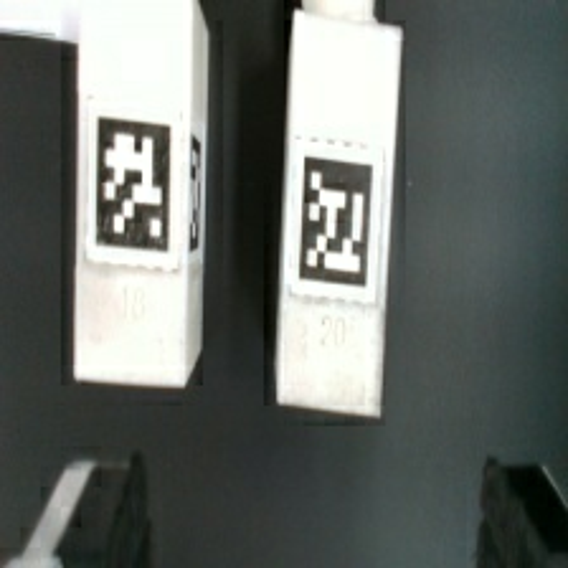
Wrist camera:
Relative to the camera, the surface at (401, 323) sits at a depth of 6.2 inches.
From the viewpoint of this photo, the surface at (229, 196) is 5.9 inches away.
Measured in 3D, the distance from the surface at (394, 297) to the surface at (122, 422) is 4.3 inches.
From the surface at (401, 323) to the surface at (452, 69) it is 2.2 inches.
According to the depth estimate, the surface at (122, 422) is 6.1 inches from the camera.
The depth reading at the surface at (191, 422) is 6.2 inches.
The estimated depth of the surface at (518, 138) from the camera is 6.1 inches.
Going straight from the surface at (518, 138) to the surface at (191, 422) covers 5.6 inches.
